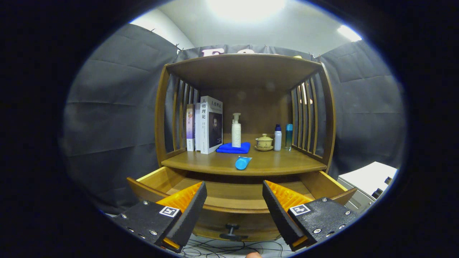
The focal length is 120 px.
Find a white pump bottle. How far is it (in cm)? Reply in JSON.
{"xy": [236, 125], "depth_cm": 54.7}
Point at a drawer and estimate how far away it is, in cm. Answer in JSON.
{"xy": [235, 204], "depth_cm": 27.6}
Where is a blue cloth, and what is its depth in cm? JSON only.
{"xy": [225, 149], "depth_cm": 51.3}
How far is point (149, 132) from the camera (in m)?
0.83
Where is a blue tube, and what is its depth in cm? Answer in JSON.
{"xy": [242, 160], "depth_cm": 30.7}
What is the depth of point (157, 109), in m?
0.31
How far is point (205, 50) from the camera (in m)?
1.28
